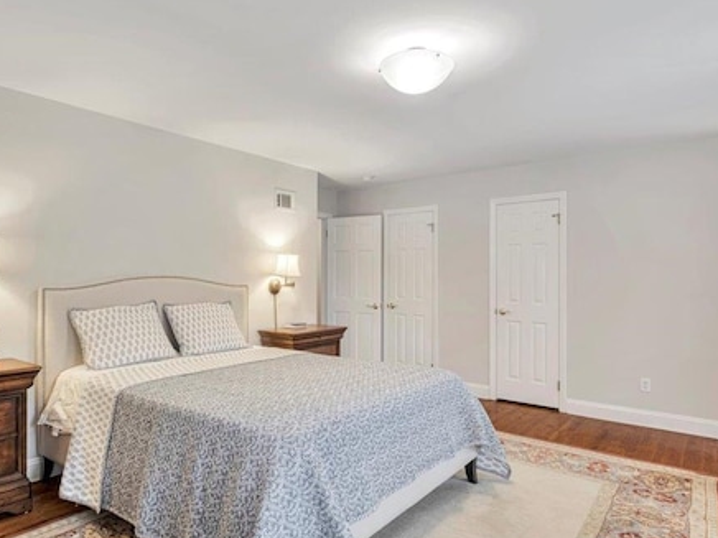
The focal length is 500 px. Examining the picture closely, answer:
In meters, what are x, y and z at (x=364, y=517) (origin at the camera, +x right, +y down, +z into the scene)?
(0.02, 1.03, 2.04)

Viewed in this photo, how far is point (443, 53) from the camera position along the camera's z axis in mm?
2556

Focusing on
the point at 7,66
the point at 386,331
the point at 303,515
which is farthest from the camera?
the point at 386,331

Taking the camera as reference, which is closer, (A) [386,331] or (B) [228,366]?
(B) [228,366]

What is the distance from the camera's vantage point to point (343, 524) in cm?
178

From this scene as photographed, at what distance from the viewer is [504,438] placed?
3.89 meters

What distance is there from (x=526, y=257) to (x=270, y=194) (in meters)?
2.58

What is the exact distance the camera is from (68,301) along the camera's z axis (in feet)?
10.2

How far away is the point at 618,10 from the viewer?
2186 mm

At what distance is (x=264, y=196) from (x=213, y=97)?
1613 millimetres

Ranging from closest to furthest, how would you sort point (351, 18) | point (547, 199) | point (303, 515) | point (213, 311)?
point (303, 515) → point (351, 18) → point (213, 311) → point (547, 199)

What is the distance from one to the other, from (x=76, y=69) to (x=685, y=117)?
3.96 metres

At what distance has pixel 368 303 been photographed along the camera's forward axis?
6076mm

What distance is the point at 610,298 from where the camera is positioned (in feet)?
14.9

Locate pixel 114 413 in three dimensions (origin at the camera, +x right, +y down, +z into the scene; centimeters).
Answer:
(-123, 73, 242)

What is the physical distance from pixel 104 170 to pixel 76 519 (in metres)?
2.22

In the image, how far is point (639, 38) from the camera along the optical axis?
8.02 feet

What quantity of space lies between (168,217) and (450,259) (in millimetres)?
2993

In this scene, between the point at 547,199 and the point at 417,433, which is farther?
the point at 547,199

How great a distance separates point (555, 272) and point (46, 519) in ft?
14.4

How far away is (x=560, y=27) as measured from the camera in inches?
91.1

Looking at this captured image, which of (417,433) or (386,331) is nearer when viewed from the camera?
(417,433)

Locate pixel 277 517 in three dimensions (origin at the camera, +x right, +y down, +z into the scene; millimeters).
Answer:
(-275, 832, 1630)
